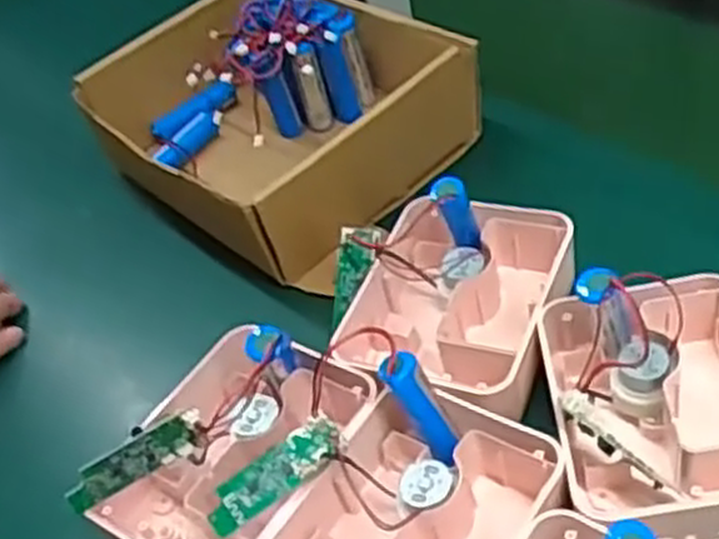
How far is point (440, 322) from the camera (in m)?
0.464
